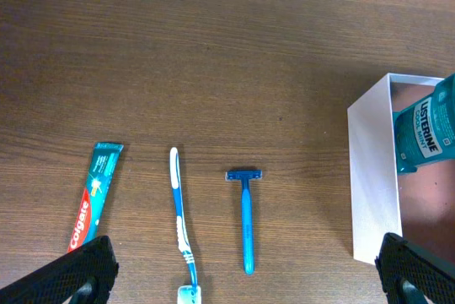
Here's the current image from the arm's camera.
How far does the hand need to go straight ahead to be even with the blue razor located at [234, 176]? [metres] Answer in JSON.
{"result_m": 0.205}
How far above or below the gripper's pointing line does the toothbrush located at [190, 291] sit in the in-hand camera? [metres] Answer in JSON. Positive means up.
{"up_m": -0.183}
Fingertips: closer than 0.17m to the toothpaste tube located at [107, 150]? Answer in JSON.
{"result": false}
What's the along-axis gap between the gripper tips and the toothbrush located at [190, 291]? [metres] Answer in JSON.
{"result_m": 0.121}
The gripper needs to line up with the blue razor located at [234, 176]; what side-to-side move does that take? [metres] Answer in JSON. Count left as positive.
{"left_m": 0.017}
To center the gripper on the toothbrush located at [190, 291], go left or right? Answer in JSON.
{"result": "left"}
